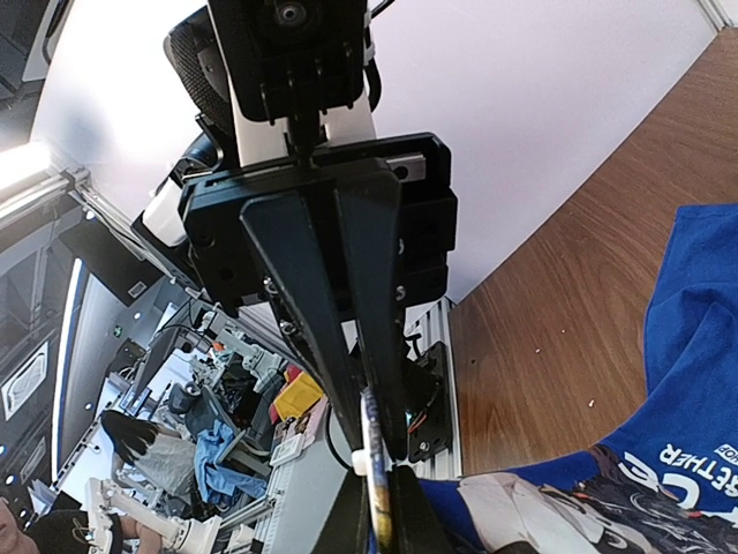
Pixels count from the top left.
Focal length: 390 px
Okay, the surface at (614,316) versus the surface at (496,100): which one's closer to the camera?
surface at (614,316)
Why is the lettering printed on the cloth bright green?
It isn't green; the lettering is white.
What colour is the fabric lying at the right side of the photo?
Blue
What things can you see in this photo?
A robot arm with a gripper, a printed piece of cloth, a wood-look surface, a pale panel, ceiling lights, and a cluttered workspace with people in the background.
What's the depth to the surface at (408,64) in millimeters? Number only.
500
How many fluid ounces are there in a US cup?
8 fluid ounces
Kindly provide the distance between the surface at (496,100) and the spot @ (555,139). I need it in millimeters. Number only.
106
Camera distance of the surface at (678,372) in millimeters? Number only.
214
